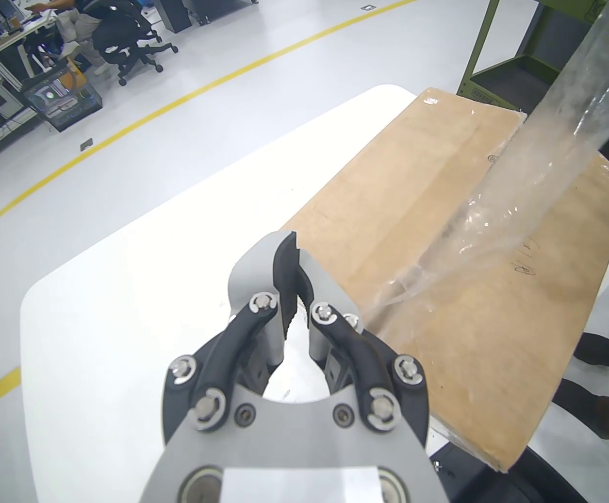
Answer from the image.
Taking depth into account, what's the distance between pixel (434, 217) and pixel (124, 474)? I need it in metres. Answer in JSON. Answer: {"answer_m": 0.51}
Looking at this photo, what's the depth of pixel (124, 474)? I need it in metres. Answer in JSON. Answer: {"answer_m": 0.28}
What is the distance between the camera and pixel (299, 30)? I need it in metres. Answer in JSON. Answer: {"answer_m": 2.12}
